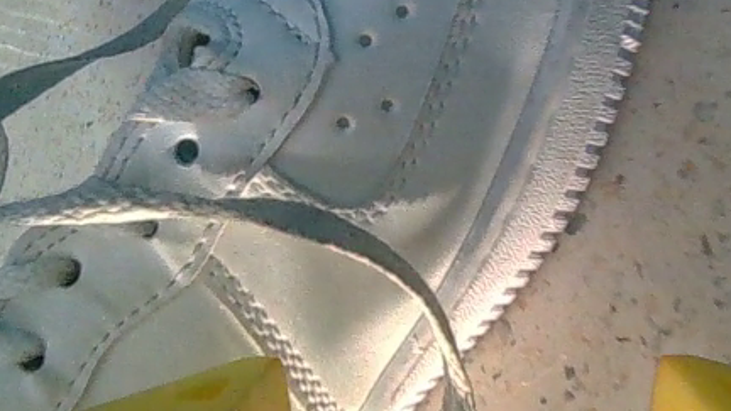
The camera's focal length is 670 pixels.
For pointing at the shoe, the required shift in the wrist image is up.
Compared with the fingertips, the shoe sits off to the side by 1.9 cm to the left.
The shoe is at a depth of 10.7 cm.
